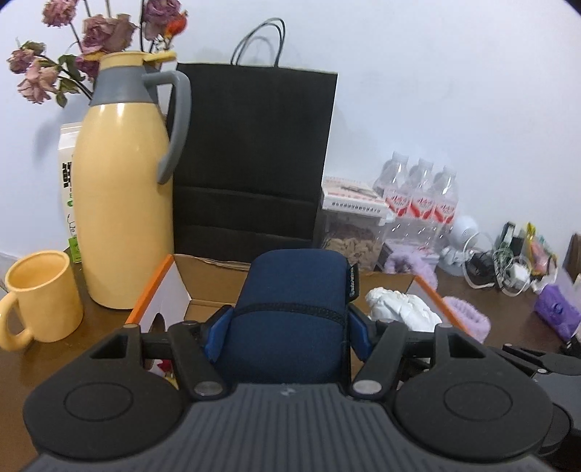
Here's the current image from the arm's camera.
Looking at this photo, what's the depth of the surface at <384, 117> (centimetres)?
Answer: 46.8 cm
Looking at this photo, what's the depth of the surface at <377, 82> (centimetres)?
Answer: 43.8 cm
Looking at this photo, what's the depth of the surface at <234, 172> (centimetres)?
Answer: 39.6 cm
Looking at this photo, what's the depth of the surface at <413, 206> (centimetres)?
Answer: 49.1 cm
